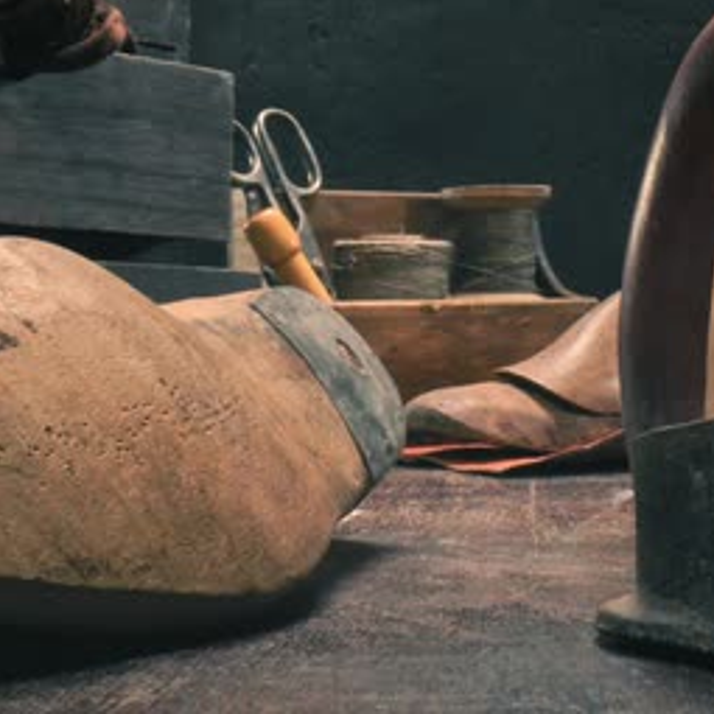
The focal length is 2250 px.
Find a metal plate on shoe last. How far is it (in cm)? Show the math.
Location: (343, 373)
Opposite edges: (281, 287), (399, 452)
Span in the image = √((399 − 281)² + (452 − 287)²) = 203 px
Actual span ≈ 6.6 cm
Depth = focal length × actual span / span in the image = 2250 × 6.6 / 203 = 73.2 cm
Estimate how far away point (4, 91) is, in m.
0.855
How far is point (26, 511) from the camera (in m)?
0.550
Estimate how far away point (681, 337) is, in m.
0.679
